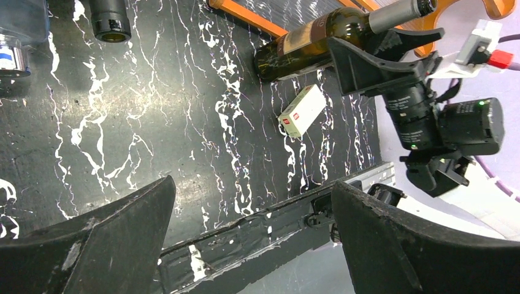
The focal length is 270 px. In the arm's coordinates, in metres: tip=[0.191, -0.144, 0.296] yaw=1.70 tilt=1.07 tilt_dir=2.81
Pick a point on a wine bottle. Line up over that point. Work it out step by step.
Wine bottle: at (295, 55)
Going straight down, the gripper lands at: (126, 165)
Gap right in the image ≈ 0.223 m
Gap up in the image ≈ 0.176 m
Image right, in the arm's axes = (cos(yaw), sin(yaw)) = (cos(1.70), sin(1.70)) = (-0.129, 0.992)
Image up, in the arm's axes = (-sin(yaw), cos(yaw)) = (-0.992, -0.129)
Move = gap right · image right + gap up · image up = 0.223 · (-0.129, 0.992) + 0.176 · (-0.992, -0.129) = (-0.203, 0.199) m
New position = tip + move = (0.191, -0.144) + (-0.203, 0.199) = (-0.012, 0.055) m
Length of the move = √((-0.203)² + 0.199²) = 0.284 m
Lined up before moving (within 0.02 m)? 0.284 ≥ 0.02, so no
